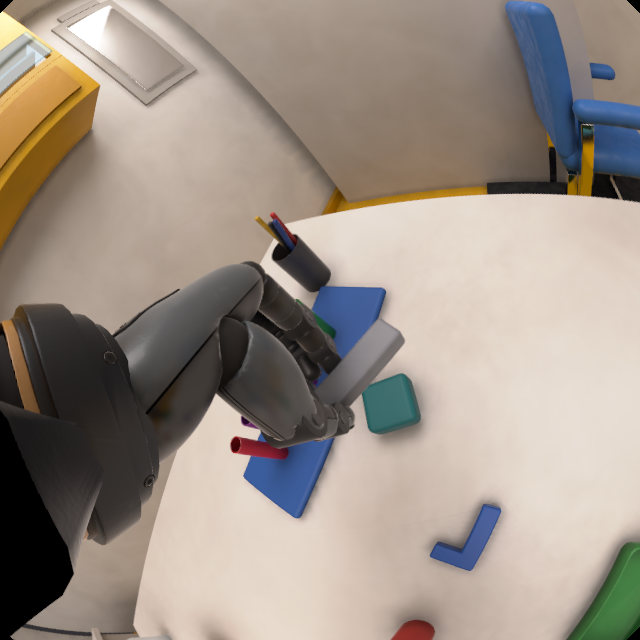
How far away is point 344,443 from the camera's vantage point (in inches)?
12.76

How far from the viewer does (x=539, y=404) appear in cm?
20.8

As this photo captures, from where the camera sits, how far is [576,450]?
159 millimetres

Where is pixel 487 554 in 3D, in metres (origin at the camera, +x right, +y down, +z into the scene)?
(0.173, 0.242, 0.160)

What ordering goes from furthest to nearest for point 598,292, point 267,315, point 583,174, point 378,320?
point 583,174 > point 598,292 > point 378,320 > point 267,315

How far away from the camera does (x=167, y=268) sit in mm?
1152

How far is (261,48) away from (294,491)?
5.962 ft

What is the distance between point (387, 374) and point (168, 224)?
127.0 cm

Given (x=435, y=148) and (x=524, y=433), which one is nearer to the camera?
(x=524, y=433)

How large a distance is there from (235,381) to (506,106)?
5.055ft

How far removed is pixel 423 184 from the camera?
1486mm

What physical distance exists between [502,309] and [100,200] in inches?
56.73

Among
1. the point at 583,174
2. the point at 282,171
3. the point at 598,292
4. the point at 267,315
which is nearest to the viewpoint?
the point at 267,315

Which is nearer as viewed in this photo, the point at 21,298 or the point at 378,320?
the point at 378,320

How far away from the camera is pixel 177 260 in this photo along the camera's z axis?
118.7cm

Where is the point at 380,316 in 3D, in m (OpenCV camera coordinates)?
(0.089, -0.005, 0.386)

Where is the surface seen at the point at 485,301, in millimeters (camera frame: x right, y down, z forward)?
(214, -24, 299)

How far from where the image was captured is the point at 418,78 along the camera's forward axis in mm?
847

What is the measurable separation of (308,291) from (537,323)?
0.383 m

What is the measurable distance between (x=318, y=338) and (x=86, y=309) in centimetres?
124.4

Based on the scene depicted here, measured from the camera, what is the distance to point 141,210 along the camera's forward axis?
1.001 meters

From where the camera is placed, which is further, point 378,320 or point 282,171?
point 282,171

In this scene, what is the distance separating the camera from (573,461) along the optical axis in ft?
0.511
